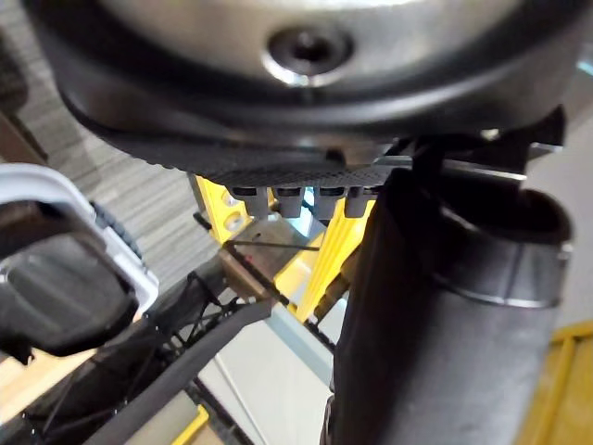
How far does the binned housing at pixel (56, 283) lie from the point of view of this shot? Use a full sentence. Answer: From the lens, the binned housing at pixel (56, 283) is about 0.349 m away.
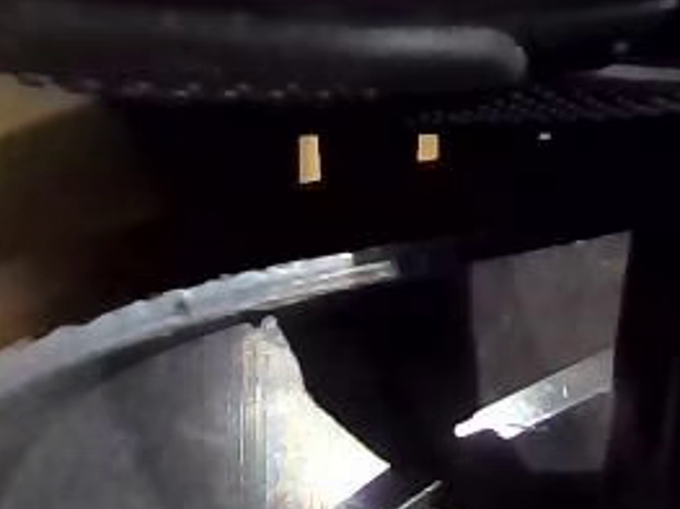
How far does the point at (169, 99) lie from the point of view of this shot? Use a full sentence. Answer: From the lens, the point at (169, 99) is about 0.074 m away.
